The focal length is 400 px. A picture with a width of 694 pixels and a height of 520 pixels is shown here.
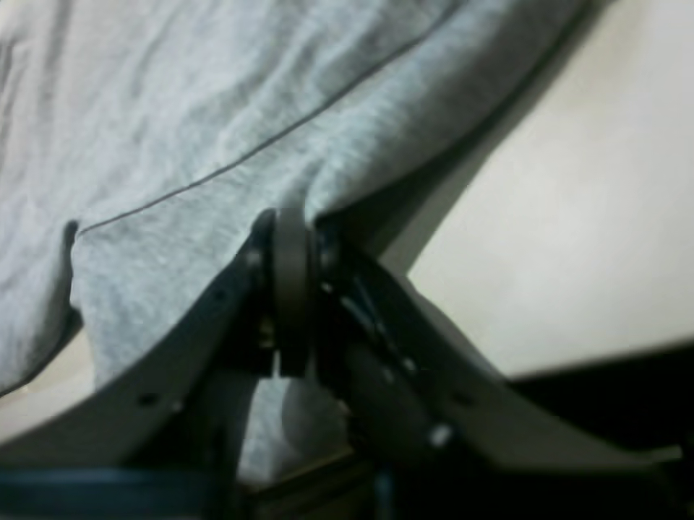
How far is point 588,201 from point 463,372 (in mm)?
48

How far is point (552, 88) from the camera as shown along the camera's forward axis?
0.299 feet

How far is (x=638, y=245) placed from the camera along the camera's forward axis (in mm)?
78

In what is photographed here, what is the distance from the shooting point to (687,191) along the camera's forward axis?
0.247 feet

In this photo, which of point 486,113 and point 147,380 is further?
point 486,113

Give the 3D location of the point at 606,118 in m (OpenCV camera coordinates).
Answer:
(0.054, -0.030, 0.084)

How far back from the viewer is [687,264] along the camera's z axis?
2.91 inches

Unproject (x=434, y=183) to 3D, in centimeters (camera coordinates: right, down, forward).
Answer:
(2.1, -1.9, 9.9)

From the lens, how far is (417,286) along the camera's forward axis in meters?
0.10

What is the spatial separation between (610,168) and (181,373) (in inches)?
3.54

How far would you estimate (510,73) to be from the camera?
0.09 metres

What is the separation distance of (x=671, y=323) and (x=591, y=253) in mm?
18

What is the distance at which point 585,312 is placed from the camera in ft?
0.27

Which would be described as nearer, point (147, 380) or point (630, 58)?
point (147, 380)

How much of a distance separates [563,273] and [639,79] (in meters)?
0.04

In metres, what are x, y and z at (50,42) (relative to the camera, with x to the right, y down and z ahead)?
(-0.221, -0.162, 0.283)

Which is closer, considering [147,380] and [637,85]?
[147,380]

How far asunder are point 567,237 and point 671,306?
21mm

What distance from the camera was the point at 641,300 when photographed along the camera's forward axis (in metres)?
0.08

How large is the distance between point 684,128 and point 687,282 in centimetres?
2.9

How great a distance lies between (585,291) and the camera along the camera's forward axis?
8.2 centimetres
